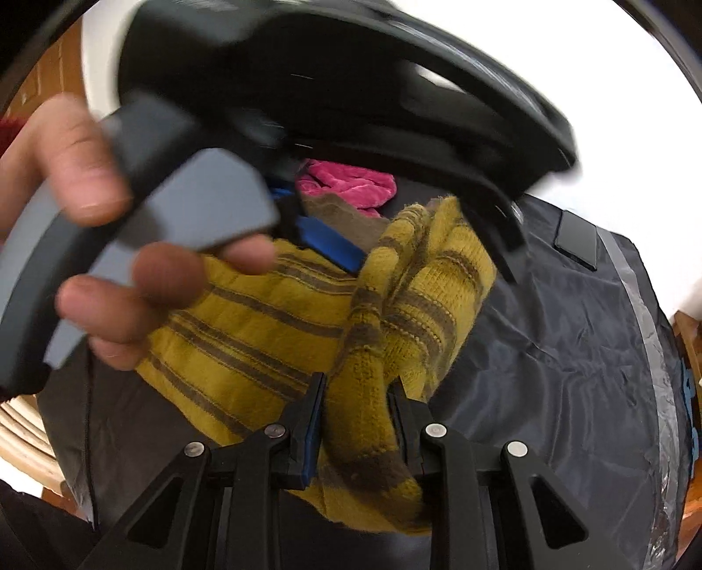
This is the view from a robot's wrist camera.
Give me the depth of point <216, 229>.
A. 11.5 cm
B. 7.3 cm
B
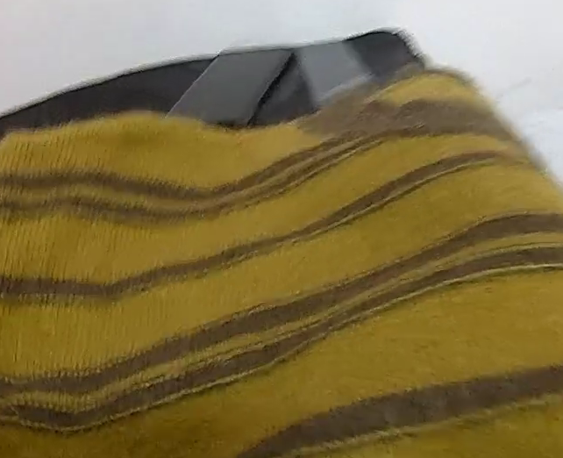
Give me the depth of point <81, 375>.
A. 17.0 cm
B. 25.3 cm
A
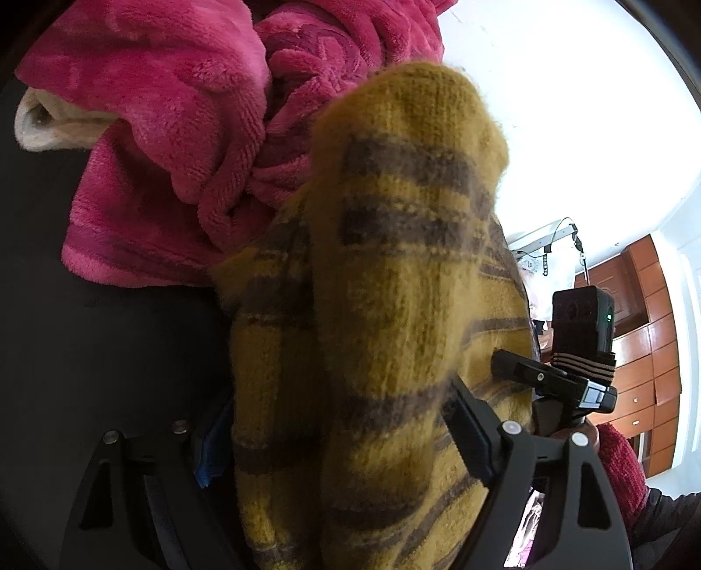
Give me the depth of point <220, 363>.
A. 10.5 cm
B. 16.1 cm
A
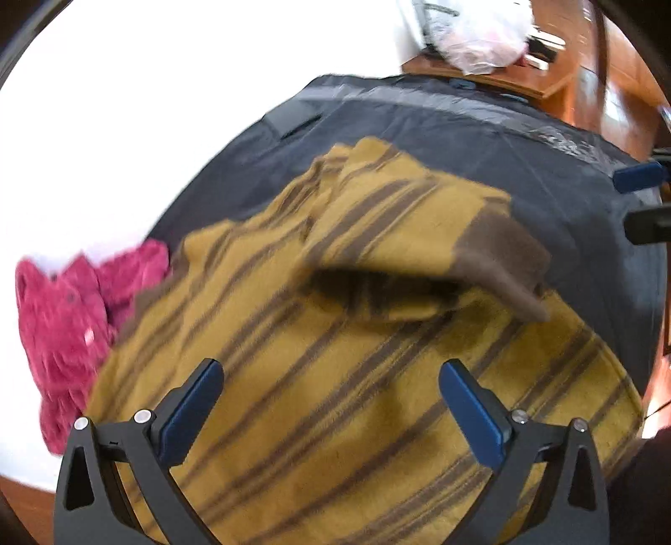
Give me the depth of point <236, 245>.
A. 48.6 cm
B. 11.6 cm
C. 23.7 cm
C
